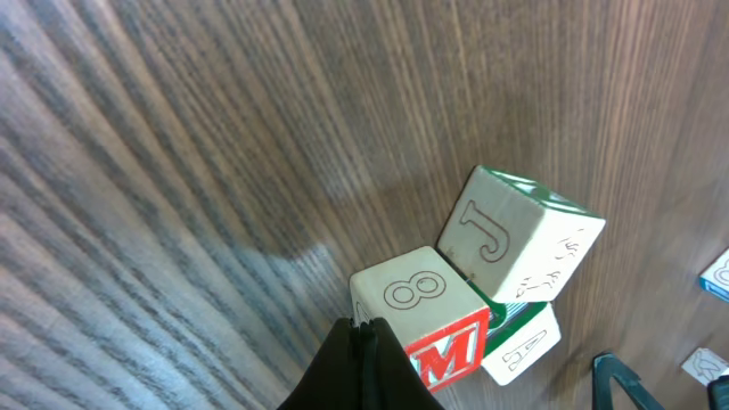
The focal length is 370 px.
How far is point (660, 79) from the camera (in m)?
0.133
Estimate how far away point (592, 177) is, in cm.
14.6
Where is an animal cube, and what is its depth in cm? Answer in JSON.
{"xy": [519, 234], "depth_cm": 9.7}
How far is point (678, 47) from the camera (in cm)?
12.9
